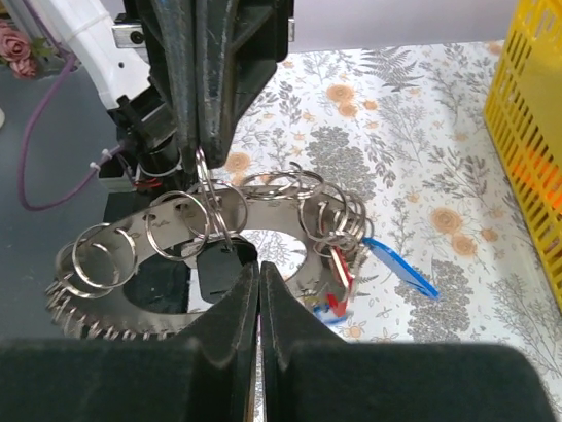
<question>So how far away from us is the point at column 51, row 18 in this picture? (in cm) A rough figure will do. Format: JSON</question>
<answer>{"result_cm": 43}</answer>
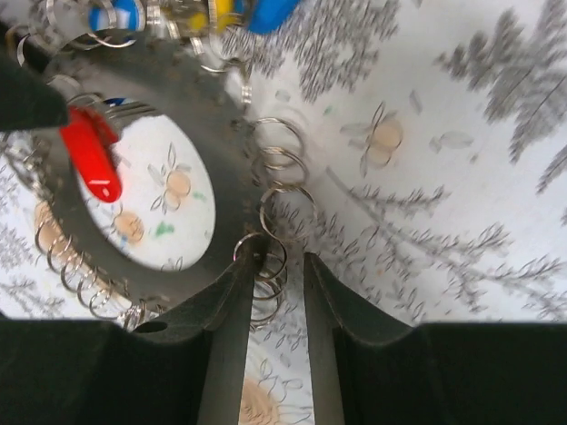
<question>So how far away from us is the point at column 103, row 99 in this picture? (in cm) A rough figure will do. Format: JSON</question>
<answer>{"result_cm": 16}</answer>
